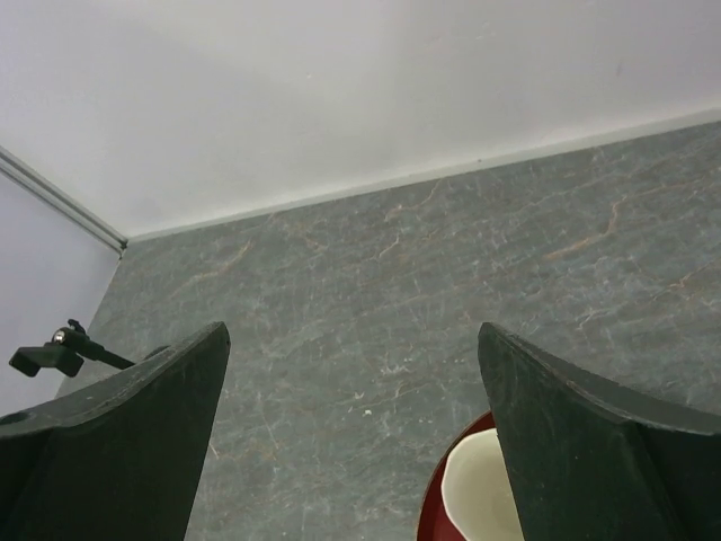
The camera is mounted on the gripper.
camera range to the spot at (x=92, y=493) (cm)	7.3
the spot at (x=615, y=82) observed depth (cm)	53.7
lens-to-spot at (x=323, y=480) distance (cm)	48.7
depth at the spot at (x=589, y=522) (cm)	8.0
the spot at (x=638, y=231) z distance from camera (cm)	49.1
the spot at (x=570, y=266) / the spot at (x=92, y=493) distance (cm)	51.8
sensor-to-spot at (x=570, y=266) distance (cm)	50.2
